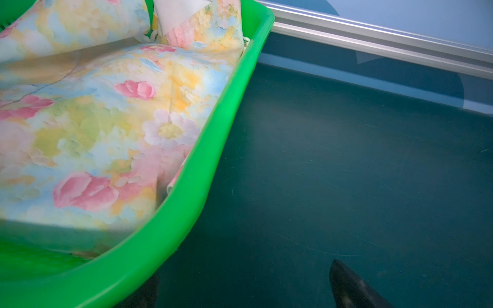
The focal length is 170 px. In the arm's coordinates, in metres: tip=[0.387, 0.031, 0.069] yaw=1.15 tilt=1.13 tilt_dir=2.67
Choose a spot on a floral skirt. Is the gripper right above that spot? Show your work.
Floral skirt: at (106, 120)
Going straight down, the gripper lands at: (236, 272)
Gap right in the picture: about -0.106 m
Gap up in the picture: about 0.085 m
Picture right, in the arm's axes = (cos(yaw), sin(yaw)) = (cos(1.15), sin(1.15)) = (0.408, 0.913)
Picture up, in the arm's axes = (-sin(yaw), cos(yaw)) = (-0.913, 0.408)
Move = gap right * picture right + gap up * picture up = -0.106 * (0.408, 0.913) + 0.085 * (-0.913, 0.408) = (-0.121, -0.062) m
Target = tip + move = (0.387, 0.031) + (-0.121, -0.062) = (0.266, -0.031) m
Distance to move = sqrt((-0.121)^2 + (-0.062)^2) = 0.136 m
Lined up (within 0.02 m)? 0.136 >= 0.02, so no
